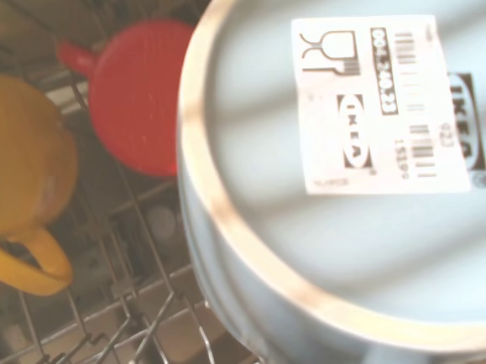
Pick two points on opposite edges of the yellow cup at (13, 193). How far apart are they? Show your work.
Real size ~ 12.4 cm
Endpoints: (13, 78), (13, 286)
Size in the image = 286 - 78 = 208 px
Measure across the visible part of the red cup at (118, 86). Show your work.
Real size ~ 6.2 cm
Endpoints: (111, 153), (126, 28)
Size in the image = sqrt((126 - 111)**2 + (153 - 28)**2) = 126 px
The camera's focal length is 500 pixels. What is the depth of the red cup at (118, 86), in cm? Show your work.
Distance from the camera = focal length * real size / size in the image = 500 * 6.2 / 126 = 24.6 cm
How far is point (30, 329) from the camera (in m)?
0.339
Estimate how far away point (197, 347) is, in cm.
34.7
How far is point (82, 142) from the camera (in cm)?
34.3
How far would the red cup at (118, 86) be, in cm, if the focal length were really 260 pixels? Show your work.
Distance from the camera = focal length * real size / size in the image = 260 * 6.2 / 126 = 12.8 cm
